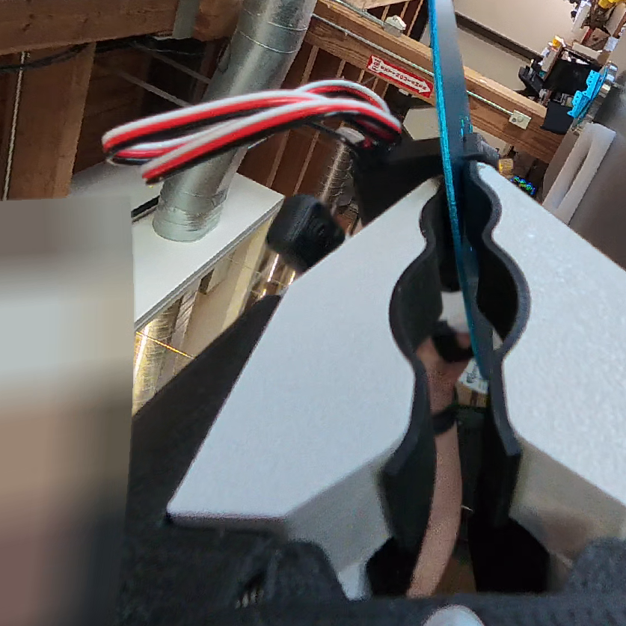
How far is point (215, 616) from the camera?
6.0 cm

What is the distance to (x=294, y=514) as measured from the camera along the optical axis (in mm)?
70

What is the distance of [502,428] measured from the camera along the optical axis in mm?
73

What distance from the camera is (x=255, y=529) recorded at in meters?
0.071
